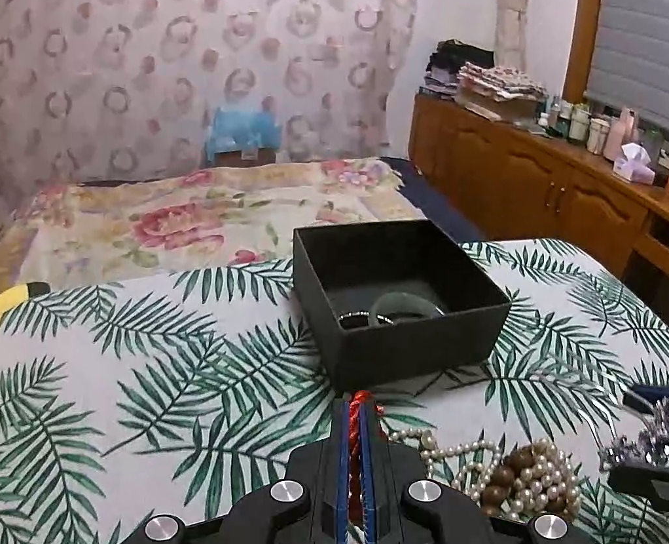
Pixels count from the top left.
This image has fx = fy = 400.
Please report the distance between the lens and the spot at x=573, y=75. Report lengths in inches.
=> 61.6
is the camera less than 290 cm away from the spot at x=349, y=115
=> Yes.
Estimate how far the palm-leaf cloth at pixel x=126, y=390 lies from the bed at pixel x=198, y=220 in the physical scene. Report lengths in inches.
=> 36.1
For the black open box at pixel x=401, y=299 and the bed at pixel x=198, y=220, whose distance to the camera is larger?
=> bed
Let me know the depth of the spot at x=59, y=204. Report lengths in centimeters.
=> 108.7
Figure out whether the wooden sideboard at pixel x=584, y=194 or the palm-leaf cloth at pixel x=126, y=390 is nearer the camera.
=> palm-leaf cloth
